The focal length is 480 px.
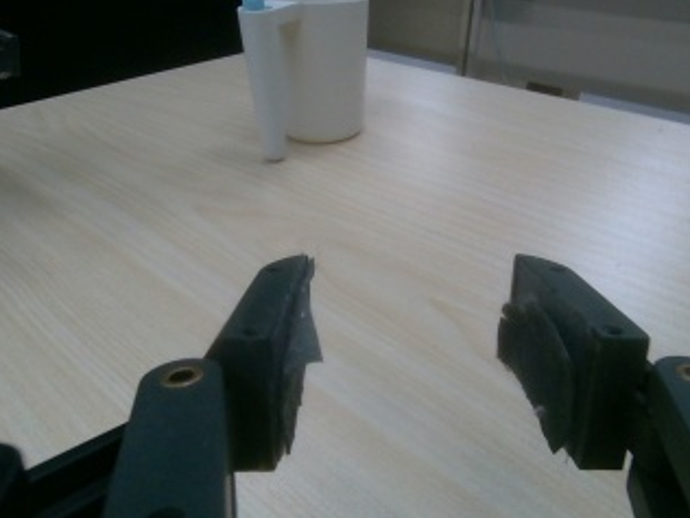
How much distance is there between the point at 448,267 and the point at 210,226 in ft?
0.445

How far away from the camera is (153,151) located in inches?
14.14

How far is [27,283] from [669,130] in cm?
46.8

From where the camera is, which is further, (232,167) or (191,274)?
(232,167)

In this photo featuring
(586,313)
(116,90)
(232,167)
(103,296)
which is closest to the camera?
(586,313)

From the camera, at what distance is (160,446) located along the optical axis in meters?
0.055

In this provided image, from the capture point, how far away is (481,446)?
158 millimetres

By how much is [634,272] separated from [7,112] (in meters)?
0.504

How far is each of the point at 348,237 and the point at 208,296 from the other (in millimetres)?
81

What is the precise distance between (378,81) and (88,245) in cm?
34.6

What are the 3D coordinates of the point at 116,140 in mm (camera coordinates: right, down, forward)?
(-176, -91, 375)

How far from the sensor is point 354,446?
6.30 inches

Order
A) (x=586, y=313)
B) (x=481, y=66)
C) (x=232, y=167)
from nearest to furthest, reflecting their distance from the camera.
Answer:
(x=586, y=313), (x=232, y=167), (x=481, y=66)

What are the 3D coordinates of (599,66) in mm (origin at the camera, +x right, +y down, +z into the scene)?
(801, -605, 1448)

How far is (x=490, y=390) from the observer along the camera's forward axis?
177 mm

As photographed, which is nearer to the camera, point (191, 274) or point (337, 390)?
point (337, 390)

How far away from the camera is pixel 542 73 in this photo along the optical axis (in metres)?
1.575

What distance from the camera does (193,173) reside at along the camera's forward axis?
1.074ft

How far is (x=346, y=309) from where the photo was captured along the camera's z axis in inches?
8.48

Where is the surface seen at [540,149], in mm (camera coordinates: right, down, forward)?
(149, -83, 354)

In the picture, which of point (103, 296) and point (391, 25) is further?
point (391, 25)

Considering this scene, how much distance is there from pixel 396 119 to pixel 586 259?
0.724 ft

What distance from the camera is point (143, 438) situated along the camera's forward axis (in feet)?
0.186
